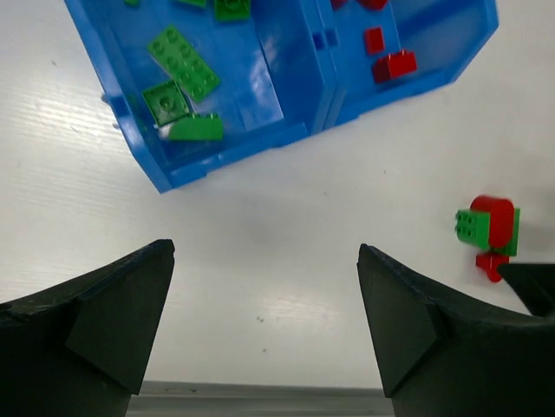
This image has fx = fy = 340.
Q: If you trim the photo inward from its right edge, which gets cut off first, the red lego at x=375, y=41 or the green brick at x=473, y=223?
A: the green brick
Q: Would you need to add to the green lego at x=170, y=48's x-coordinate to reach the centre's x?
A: yes
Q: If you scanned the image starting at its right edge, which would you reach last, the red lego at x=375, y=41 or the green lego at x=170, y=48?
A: the green lego
